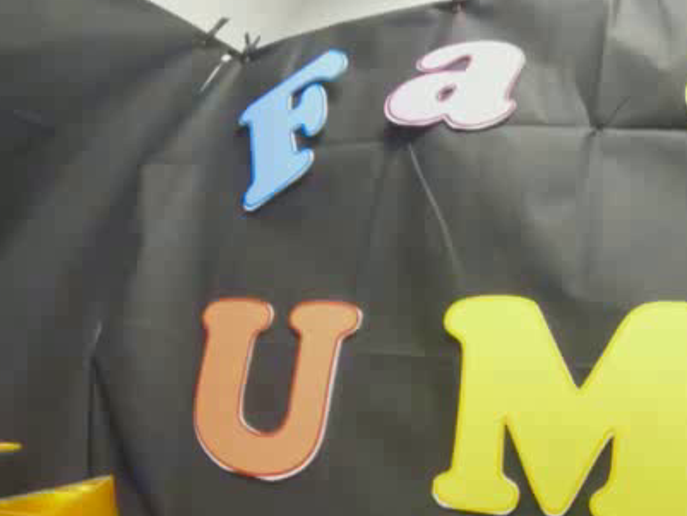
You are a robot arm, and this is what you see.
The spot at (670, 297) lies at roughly 0.567 metres from the camera.
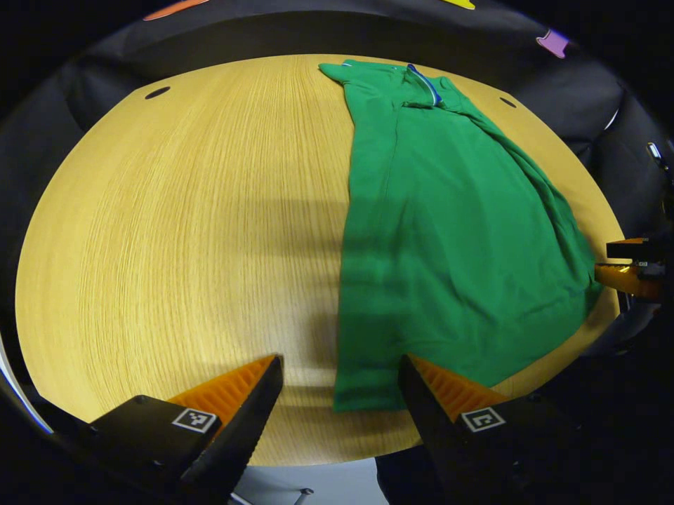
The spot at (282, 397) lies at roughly 0.106 metres from the camera.
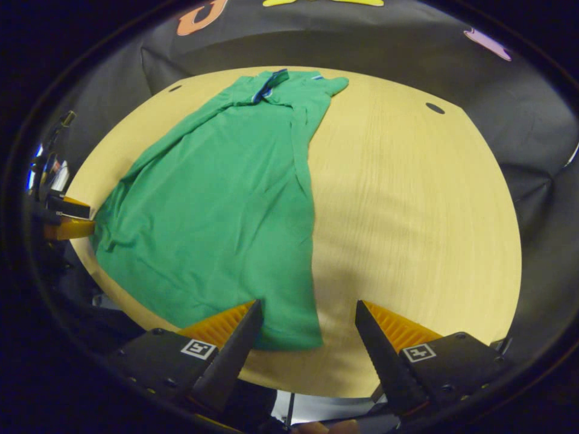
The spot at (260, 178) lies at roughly 0.199 metres from the camera.
